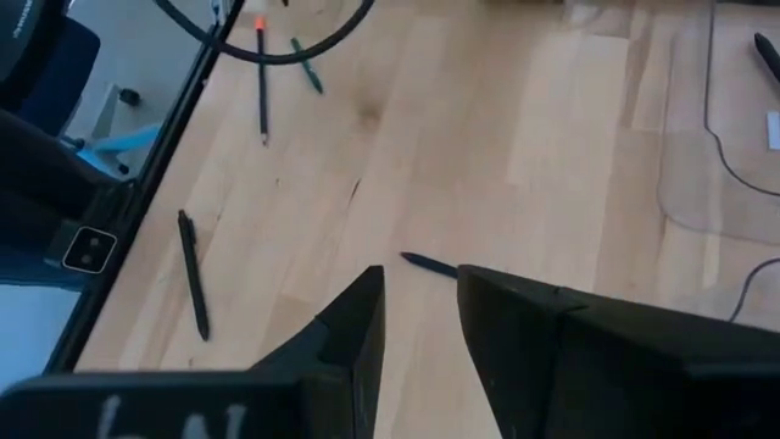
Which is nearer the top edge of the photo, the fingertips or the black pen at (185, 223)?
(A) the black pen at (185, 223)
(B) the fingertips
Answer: A
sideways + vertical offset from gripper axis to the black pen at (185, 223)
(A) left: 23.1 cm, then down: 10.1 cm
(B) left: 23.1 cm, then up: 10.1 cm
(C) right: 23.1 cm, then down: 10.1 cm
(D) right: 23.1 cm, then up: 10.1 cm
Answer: A
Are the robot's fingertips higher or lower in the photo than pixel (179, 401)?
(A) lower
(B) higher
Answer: B
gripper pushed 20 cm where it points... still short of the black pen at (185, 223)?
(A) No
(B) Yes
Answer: B
